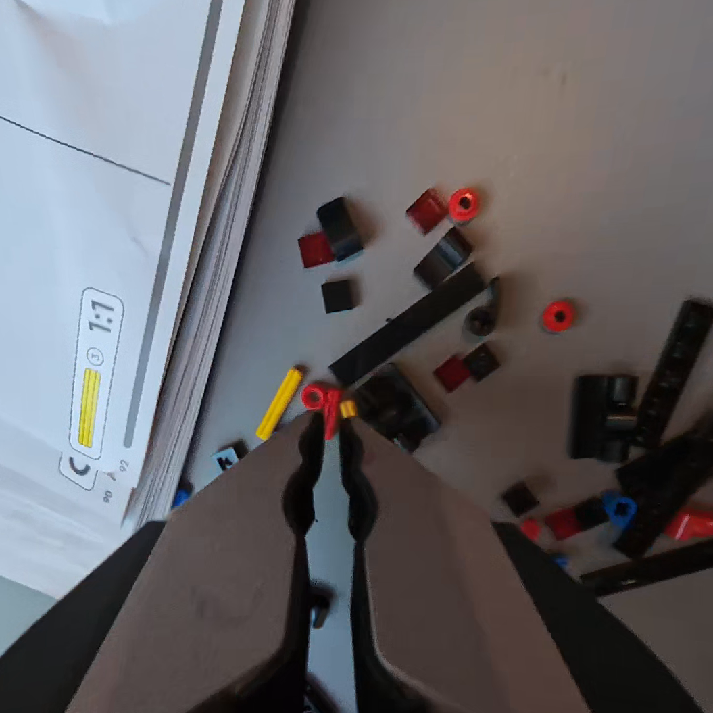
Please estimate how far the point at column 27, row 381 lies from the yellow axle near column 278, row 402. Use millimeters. 69 millimeters
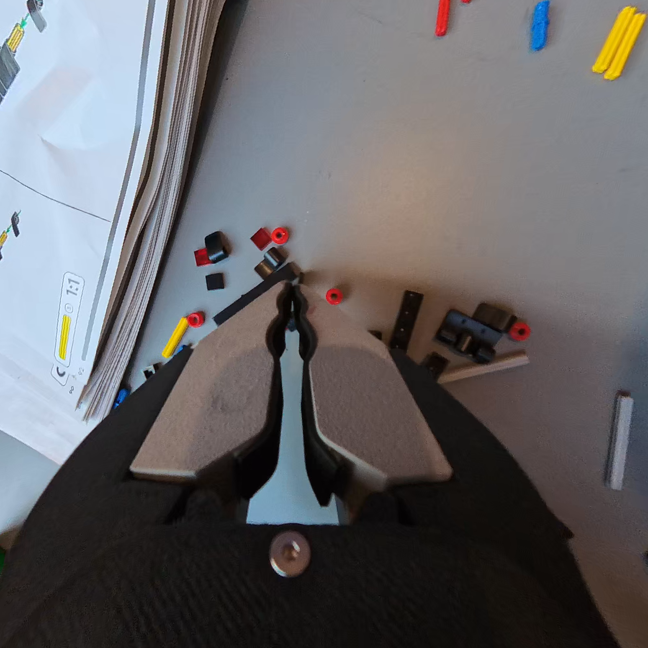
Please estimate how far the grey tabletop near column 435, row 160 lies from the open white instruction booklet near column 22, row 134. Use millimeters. 179 millimeters
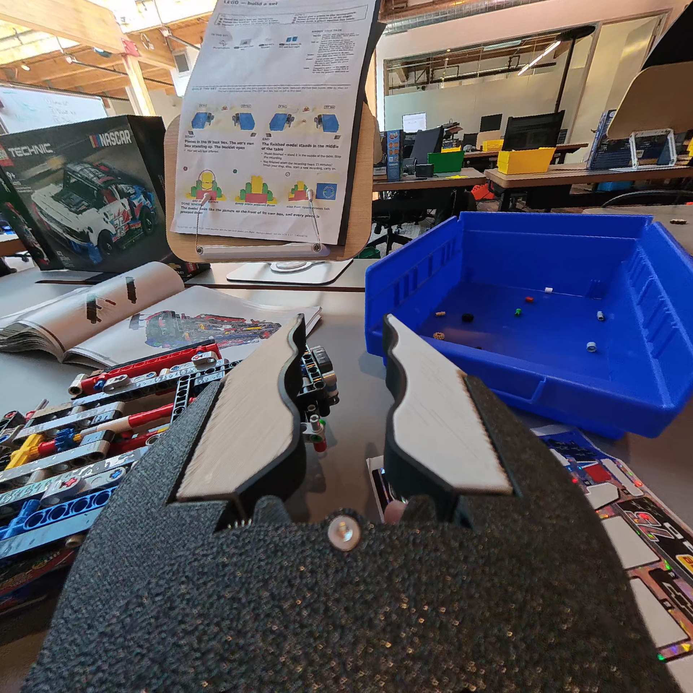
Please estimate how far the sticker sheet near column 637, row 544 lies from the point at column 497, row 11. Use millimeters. 7548 millimeters
